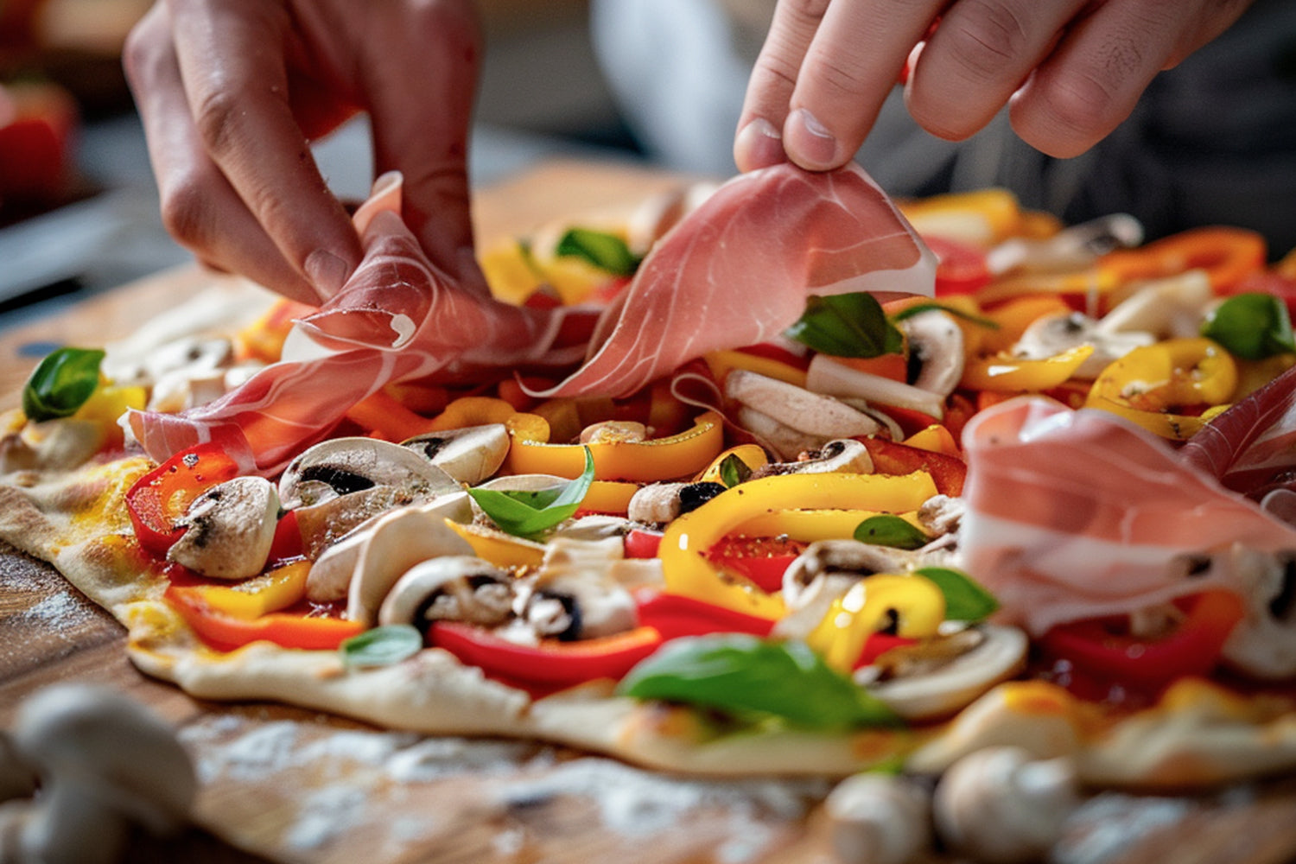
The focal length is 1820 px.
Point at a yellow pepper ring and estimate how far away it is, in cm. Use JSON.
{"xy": [764, 503], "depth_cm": 43.2}
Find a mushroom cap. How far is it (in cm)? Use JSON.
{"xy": [108, 752], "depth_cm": 34.7}
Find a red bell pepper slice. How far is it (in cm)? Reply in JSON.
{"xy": [544, 657], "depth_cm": 39.0}
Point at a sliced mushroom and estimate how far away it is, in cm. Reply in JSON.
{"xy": [362, 470], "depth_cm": 45.7}
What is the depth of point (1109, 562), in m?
0.39
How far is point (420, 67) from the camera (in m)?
0.55
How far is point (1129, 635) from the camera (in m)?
0.39
